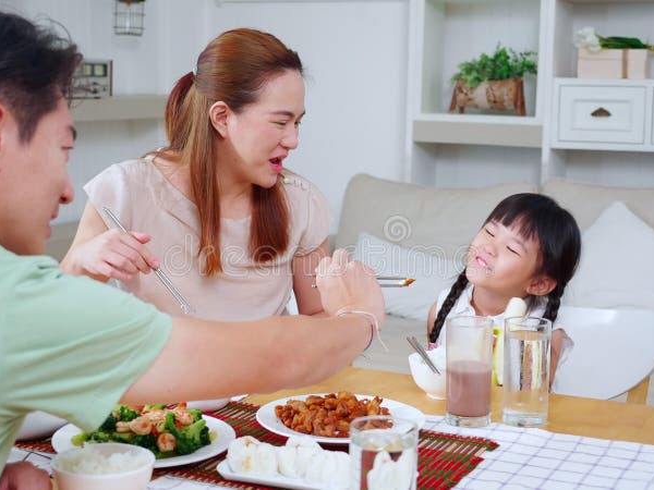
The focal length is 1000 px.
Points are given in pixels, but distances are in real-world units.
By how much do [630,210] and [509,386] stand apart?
213 centimetres

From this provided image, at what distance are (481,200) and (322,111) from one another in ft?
3.46

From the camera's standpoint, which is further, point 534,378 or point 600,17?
point 600,17

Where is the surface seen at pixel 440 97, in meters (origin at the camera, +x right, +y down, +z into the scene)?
(0.49, -0.64, 4.28)

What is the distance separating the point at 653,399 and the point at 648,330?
0.49m

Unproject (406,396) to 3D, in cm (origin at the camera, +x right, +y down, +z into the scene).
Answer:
(14, 26, 172)

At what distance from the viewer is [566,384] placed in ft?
7.06

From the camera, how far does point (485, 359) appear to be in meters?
1.55

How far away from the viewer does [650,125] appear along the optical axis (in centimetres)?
365

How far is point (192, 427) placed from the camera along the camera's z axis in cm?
134

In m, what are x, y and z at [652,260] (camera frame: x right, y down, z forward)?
(1.10, 0.05, 3.36)

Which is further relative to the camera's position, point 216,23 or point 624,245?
point 216,23

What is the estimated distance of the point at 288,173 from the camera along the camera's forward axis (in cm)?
238

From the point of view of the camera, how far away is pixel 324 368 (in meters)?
1.17

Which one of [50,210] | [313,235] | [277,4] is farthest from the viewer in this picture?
[277,4]

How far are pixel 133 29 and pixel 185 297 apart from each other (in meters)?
2.31

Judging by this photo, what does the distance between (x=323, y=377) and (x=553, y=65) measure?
2891 millimetres

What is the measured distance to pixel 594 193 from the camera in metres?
3.59

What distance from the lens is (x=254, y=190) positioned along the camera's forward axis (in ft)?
7.36

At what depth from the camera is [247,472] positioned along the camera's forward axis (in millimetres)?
1260

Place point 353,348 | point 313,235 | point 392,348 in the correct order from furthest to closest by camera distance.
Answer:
1. point 392,348
2. point 313,235
3. point 353,348

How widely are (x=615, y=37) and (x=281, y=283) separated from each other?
2.11 meters

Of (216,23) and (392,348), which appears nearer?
(392,348)
